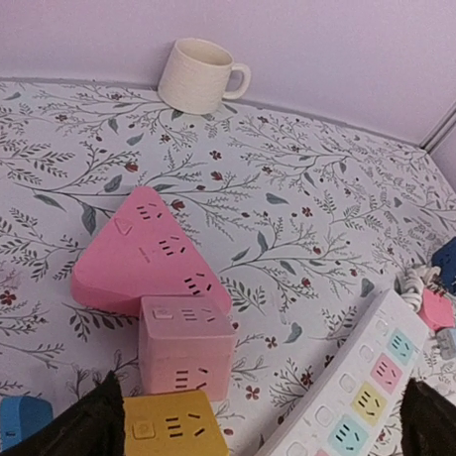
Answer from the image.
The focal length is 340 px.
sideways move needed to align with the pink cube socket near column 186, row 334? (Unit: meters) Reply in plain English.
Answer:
0.048 m to the left to line up with the pink cube socket near column 186, row 334.
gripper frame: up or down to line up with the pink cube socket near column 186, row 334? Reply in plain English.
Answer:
For pointing at the pink cube socket near column 186, row 334, the required vertical shift in the gripper's frame is down.
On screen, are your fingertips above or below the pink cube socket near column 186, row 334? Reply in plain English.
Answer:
The fingertips appear below the pink cube socket near column 186, row 334 in the shot.
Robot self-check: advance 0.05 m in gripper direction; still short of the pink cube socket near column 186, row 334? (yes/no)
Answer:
yes
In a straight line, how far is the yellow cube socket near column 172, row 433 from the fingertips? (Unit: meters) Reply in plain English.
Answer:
About 0.113 m.
